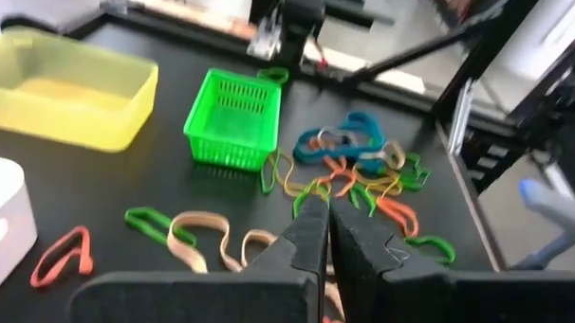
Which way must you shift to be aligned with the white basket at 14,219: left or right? left
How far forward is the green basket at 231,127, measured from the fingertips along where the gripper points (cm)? roughly 36.0 centimeters
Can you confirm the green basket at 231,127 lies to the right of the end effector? no
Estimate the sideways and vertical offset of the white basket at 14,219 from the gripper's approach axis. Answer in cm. left 23.8 centimeters, down 7.5 centimeters
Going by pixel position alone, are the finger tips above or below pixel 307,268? above
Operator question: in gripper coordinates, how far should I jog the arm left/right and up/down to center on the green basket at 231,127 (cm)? left 11.7 centimeters, down 6.5 centimeters
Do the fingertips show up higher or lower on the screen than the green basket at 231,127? lower
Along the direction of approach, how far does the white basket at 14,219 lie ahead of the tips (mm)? roughly 113 millimeters
